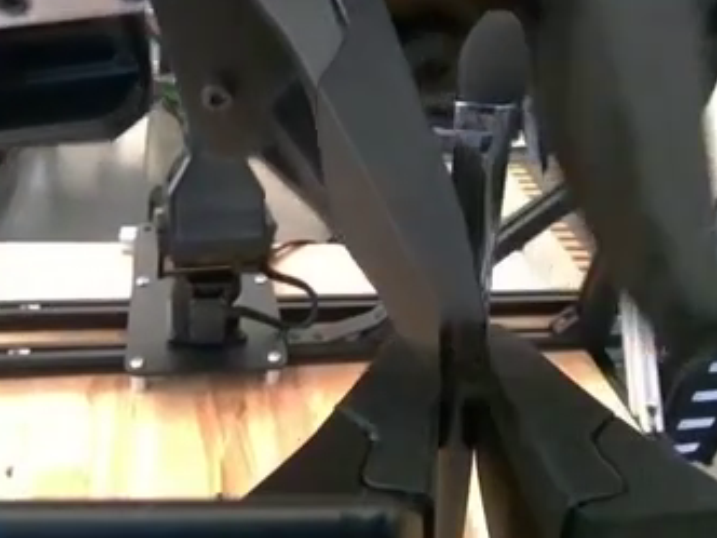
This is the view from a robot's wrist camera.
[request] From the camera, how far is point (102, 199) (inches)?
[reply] approximately 86.1 inches
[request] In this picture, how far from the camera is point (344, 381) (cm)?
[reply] approximately 60.1 centimetres
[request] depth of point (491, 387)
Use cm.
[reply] approximately 8.3 centimetres
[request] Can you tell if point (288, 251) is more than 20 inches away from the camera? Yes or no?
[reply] yes
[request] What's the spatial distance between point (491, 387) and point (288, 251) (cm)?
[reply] approximately 65.9 centimetres
